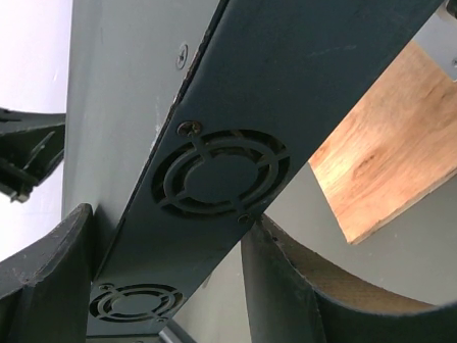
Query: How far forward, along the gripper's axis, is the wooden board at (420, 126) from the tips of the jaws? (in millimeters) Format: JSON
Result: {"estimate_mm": 170}
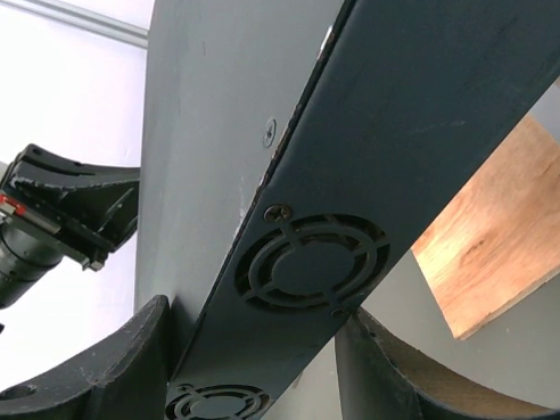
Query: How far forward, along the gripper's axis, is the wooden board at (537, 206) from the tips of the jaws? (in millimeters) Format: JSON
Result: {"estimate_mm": 171}
